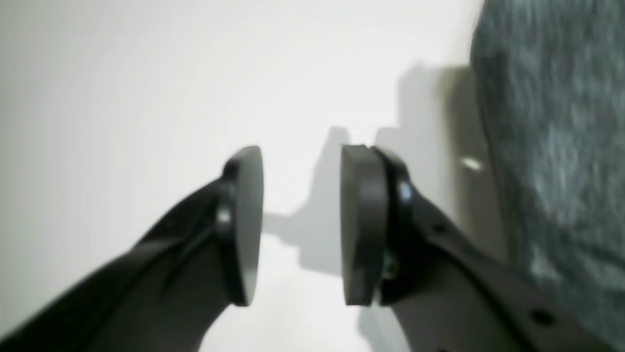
Input: Say the depth of the surface at (500, 145).
Output: 13.0 centimeters
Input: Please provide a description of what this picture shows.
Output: Two black gripper fingers are positioned over a plain white surface, with a dark grey, fuzzy-looking item at the right side of the view.
Input: If I'm looking through this camera, how far away is the surface at (169, 188)?
Output: 26.0 centimeters
Input: Can you see whether the point @ (607, 154) or the surface at (329, 314) is farther from the camera?
Output: the surface at (329, 314)
Input: the depth at the surface at (371, 188)?
Output: 8.7 centimeters
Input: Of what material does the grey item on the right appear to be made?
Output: Soft, fuzzy fabric
